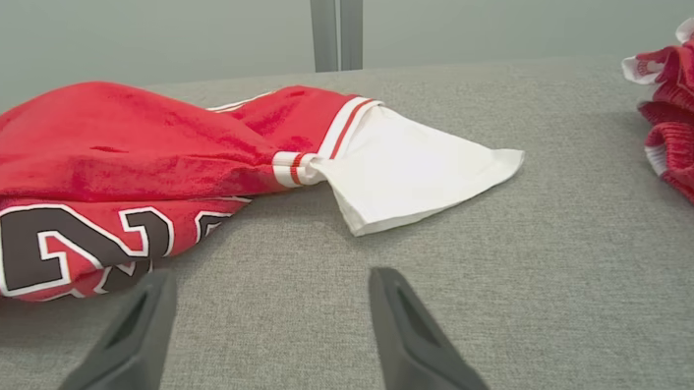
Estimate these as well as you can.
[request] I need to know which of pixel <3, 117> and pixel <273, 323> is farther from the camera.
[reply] Pixel <3, 117> is the more distant one.
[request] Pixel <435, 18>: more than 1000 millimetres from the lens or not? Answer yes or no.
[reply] No
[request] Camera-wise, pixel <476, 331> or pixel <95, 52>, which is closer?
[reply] Pixel <476, 331> is the nearer one.
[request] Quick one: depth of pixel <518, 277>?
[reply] Approximately 252 millimetres.
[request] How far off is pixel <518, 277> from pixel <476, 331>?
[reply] Close to 41 millimetres.
